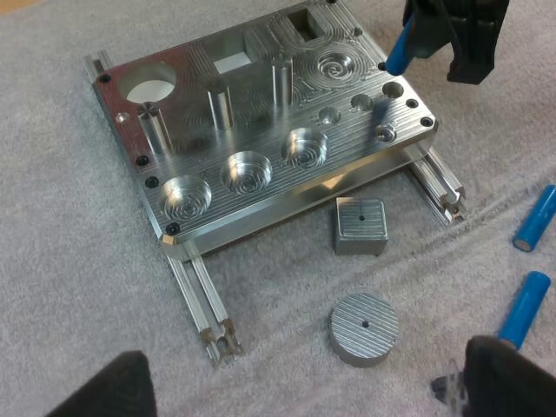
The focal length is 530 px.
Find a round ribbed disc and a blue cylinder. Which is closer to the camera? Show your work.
Round ribbed disc: at (363, 326), depth ≈ 38.5 cm
Blue cylinder: at (527, 236), depth ≈ 43.4 cm
Compare the depths: 38.5 < 43.4
Answer: round ribbed disc
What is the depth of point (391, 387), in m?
0.391
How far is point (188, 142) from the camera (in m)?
0.427
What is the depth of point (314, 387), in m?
0.391
